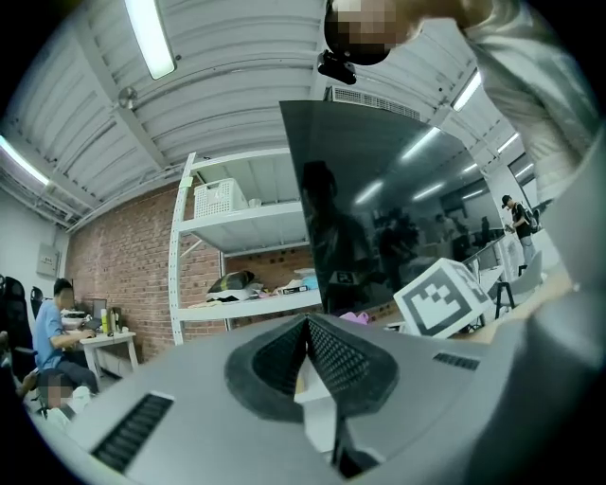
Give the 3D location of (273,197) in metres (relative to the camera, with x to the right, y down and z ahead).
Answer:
(-0.277, -0.430, 1.257)

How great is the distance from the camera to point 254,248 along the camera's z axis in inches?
47.22

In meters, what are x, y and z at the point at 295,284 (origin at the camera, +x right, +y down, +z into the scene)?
(-0.045, 0.236, 0.826)

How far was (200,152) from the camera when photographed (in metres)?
1.511

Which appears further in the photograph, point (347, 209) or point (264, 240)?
point (264, 240)

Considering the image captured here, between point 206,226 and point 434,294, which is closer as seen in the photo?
point 434,294

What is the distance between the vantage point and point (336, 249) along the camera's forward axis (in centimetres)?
29.3

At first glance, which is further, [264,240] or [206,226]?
[264,240]

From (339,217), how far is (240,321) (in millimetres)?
1244

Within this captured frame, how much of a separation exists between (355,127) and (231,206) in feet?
2.106

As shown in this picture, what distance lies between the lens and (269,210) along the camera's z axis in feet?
2.161

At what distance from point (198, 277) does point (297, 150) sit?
136.7cm

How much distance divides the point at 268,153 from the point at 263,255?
2.727 feet

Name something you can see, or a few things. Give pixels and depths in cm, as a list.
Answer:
- TV (379,208): 32.7 cm

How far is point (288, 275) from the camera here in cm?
124.3

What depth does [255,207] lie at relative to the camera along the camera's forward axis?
65.6cm

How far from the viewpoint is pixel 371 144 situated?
0.382 m

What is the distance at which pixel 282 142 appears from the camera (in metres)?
1.711
